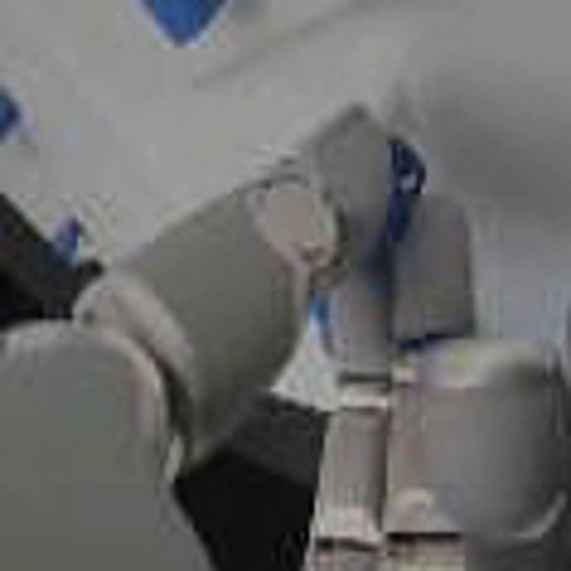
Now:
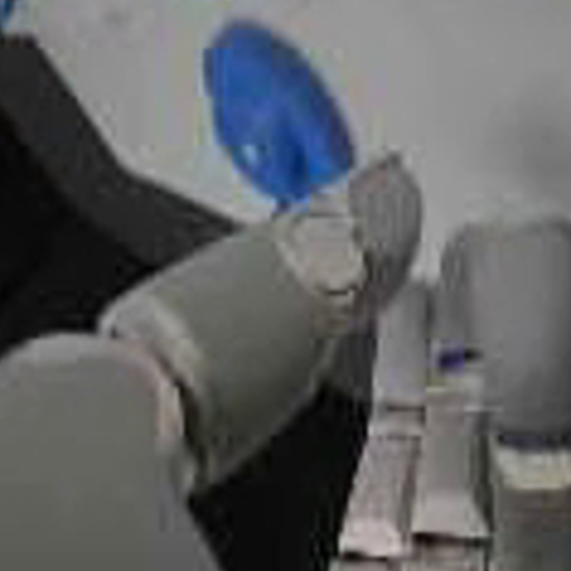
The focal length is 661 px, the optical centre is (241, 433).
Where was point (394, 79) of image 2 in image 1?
[545, 271]
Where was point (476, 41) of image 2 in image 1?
out of view
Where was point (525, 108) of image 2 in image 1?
out of view
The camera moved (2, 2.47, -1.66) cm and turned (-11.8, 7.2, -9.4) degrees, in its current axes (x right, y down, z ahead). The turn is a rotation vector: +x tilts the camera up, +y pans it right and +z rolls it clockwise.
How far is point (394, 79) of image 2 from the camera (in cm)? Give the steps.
In image 1: (545, 271)
Lens distortion: too large to triangulate
Depth ≈ 16.3 cm
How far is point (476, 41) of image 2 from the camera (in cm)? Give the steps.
In image 1: out of view, so can't triangulate
Depth ≈ 13.1 cm
